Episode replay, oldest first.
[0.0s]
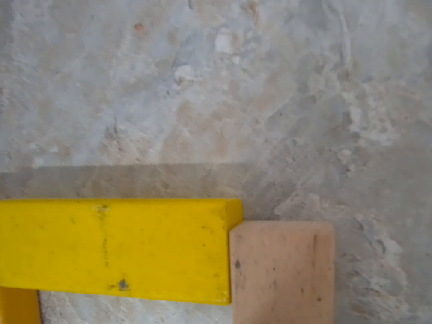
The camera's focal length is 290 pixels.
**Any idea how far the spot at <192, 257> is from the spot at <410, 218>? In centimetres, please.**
6.9 centimetres

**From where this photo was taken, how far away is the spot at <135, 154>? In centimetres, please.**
11.7 centimetres

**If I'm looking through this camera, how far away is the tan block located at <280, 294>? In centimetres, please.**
7.4 centimetres

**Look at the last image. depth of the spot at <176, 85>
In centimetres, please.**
11.0 centimetres

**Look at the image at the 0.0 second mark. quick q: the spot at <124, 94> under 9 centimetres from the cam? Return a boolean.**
false

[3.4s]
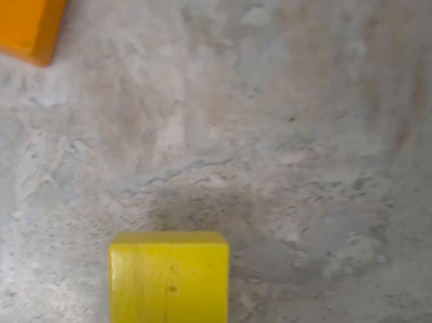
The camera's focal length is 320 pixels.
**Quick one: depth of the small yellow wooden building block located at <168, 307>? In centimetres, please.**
7.3 centimetres

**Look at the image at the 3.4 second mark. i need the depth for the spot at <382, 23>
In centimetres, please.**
12.0 centimetres

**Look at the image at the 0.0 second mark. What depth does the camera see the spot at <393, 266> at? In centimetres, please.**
8.0 centimetres

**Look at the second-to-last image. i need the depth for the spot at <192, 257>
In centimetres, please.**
8.9 centimetres

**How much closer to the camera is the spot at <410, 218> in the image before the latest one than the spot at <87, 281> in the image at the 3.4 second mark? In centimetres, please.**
2.4 centimetres

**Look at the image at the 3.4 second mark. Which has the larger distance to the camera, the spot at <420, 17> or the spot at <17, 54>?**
the spot at <420, 17>

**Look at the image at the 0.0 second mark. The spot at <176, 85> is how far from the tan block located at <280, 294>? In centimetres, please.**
7.4 centimetres

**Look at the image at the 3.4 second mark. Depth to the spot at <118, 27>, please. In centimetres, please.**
10.8 centimetres

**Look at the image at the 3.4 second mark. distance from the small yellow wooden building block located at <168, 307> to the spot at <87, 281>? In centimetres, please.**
4.5 centimetres

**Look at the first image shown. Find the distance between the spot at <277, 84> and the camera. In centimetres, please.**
9.5 centimetres

